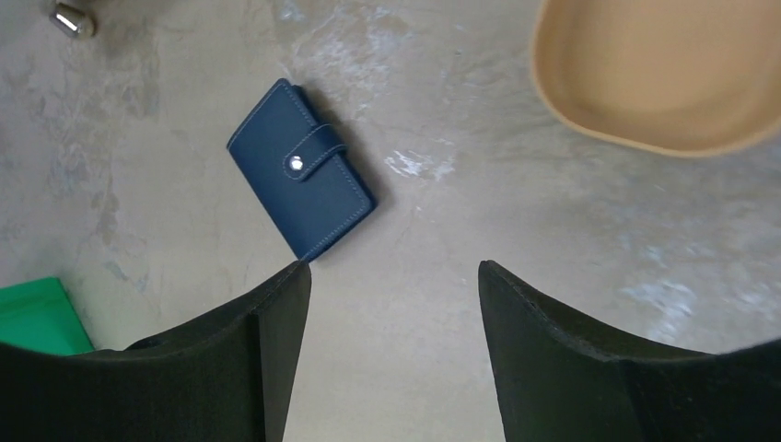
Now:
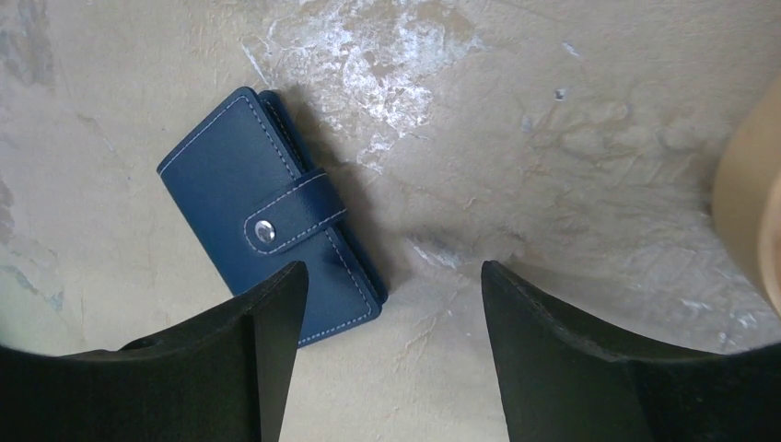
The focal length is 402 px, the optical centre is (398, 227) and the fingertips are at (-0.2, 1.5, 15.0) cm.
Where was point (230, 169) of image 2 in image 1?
[274, 130]
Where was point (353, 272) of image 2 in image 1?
[351, 180]
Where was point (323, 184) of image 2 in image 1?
[330, 129]
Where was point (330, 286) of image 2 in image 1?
[336, 194]
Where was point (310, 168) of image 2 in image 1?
[322, 122]
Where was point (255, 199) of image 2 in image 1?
[289, 145]
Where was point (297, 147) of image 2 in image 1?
[314, 112]
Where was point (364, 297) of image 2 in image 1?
[359, 196]
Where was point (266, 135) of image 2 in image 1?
[295, 104]
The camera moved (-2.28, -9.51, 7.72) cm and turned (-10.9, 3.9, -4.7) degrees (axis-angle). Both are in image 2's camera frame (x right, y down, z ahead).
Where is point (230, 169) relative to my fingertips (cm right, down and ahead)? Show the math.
In image 1: (274, 130)
Lens distortion: small
Without the rotation = (274, 130) rotated by (10.9, -3.9, 4.7) degrees = (246, 28)
Disparity in y = 28 - 169 = -141 px
Pixels from centre = 28 - 227 = -199 px
Depth = (focal length * move down - pixels from centre * move ahead) / disparity = (402 * (-9.51) - (-199) * 7.72) / (-141) = (-3823.02 - (-1536.28)) / (-141) = -2286.74 / (-141) = 16.2 cm
Right of the camera = (x - centre x) * depth / focal length = (230 - 398) * 16.2 / 402 = -6.8 cm
Down from the camera = (y - centre y) * depth / focal length = (169 - 227) * 16.2 / 402 = -2.3 cm
Offset = (right, down, depth) - fingertips = (-6.8, -2.3, 16.2) - (-0.2, 1.5, 15.0) = (-6.6, -3.8, 1.2) cm
Would closing now pinch that exact spot? no
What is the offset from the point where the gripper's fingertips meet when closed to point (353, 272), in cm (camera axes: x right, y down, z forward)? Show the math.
In image 1: (351, 180)
Lens distortion: small
Without the rotation = (351, 180) rotated by (10.9, -3.9, 4.7) degrees = (328, 94)
Disparity in y = 94 - 272 = -178 px
Pixels from centre = 94 - 227 = -133 px
Depth = (focal length * move down - pixels from centre * move ahead) / disparity = (402 * (-9.51) - (-133) * 7.72) / (-178) = (-3823.02 - (-1026.76)) / (-178) = -2796.26 / (-178) = 15.7 cm
Right of the camera = (x - centre x) * depth / focal length = (353 - 398) * 15.7 / 402 = -1.8 cm
Down from the camera = (y - centre y) * depth / focal length = (272 - 227) * 15.7 / 402 = 1.8 cm
Offset = (right, down, depth) - fingertips = (-1.8, 1.8, 15.7) - (-0.2, 1.5, 15.0) = (-1.6, 0.3, 0.7) cm
Would closing now pinch that exact spot? yes
